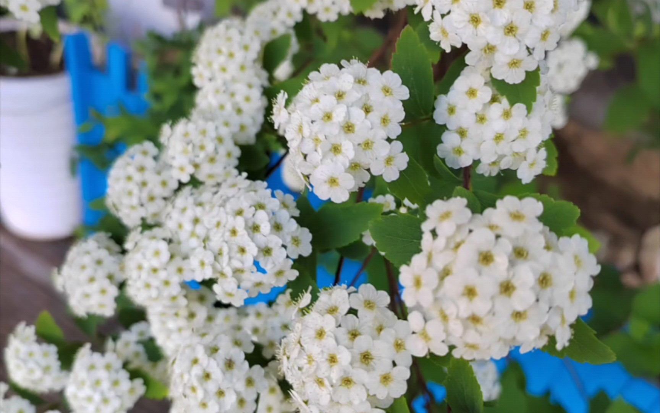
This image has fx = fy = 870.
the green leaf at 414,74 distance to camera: 24 centimeters
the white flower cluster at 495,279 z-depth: 20 centimeters
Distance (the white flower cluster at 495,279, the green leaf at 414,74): 7 centimeters
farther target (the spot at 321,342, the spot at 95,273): the spot at 95,273
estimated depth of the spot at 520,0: 22 centimeters
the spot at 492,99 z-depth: 24 centimeters
